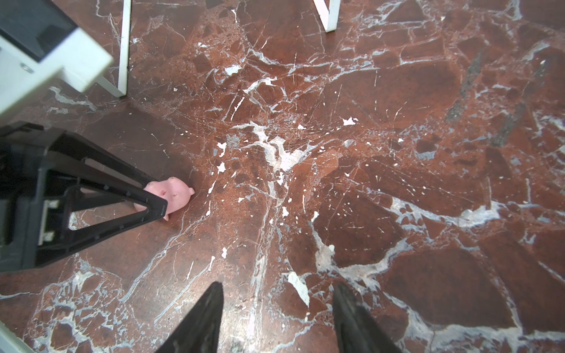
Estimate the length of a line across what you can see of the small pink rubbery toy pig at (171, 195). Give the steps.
True size ≈ 3.2 cm
Edge pixels: (159, 181), (181, 207)
Size in pixels = √((181 − 159)² + (207 − 181)²) = 34 px
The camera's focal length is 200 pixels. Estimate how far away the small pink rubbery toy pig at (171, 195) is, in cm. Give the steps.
Depth = focal length × true size / size in pixels = 200 × 3.2 / 34 = 18.8 cm
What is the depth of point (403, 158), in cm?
19.0
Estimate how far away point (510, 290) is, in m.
0.150
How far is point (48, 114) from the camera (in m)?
0.280
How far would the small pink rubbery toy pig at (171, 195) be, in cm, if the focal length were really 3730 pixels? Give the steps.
Depth = focal length × true size / size in pixels = 3730 × 3.2 / 34 = 351.1 cm
